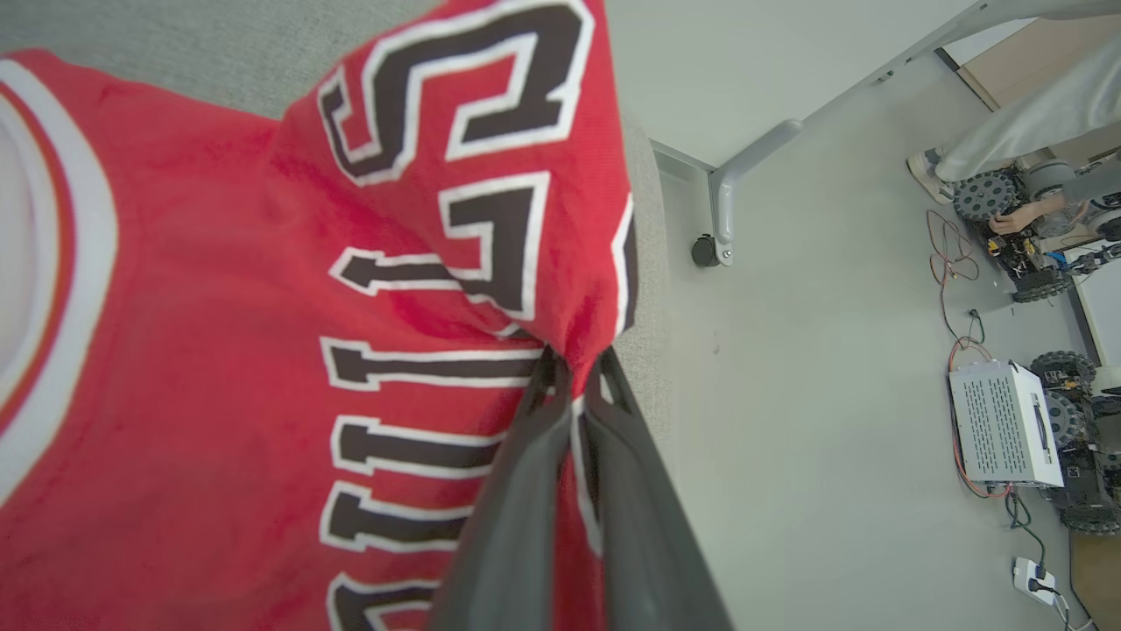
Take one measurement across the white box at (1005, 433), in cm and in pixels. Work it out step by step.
True span: about 33.1 cm
Opposite edges: (993, 359), (1014, 482)
Apparent span = sqrt((1014 - 993)^2 + (482 - 359)^2) = 125 px
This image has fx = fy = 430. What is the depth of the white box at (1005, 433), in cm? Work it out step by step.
Depth = focal length * true span / apparent span = 430 * 33.1 / 125 = 113.9 cm
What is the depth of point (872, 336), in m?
1.157
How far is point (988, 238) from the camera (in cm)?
176.3
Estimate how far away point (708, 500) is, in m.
0.756
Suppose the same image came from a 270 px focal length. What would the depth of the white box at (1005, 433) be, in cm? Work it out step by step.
Depth = focal length * true span / apparent span = 270 * 33.1 / 125 = 71.5 cm
